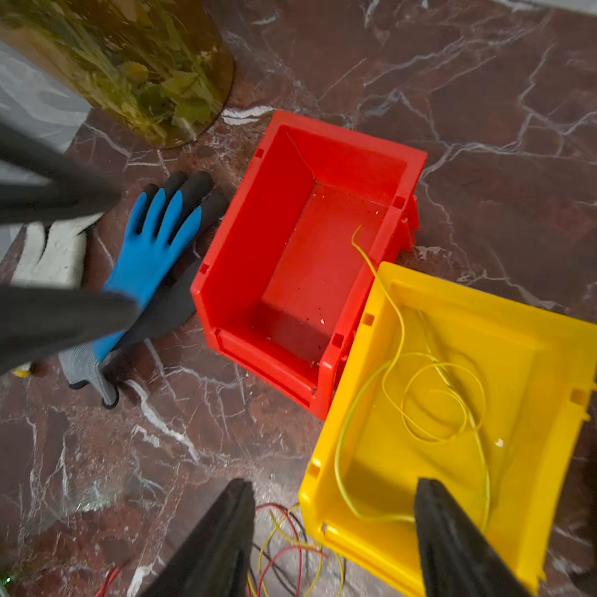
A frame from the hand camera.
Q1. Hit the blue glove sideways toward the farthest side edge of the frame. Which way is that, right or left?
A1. right

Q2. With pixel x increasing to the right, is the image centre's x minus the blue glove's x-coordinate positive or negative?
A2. positive

